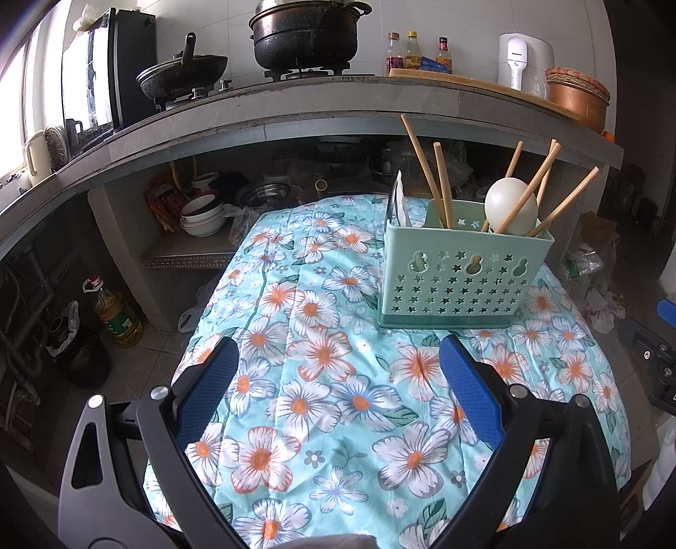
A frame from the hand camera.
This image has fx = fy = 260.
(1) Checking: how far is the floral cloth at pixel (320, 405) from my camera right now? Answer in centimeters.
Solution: About 22.0 centimeters.
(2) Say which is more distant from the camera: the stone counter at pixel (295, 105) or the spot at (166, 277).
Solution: The spot at (166, 277).
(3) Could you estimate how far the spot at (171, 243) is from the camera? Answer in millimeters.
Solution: About 765 millimeters.
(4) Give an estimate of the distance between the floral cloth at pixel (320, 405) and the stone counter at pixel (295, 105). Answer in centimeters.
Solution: About 45.8 centimeters.
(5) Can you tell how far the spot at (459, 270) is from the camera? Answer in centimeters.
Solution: About 24.4 centimeters.
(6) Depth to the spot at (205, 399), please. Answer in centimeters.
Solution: About 7.3 centimeters.
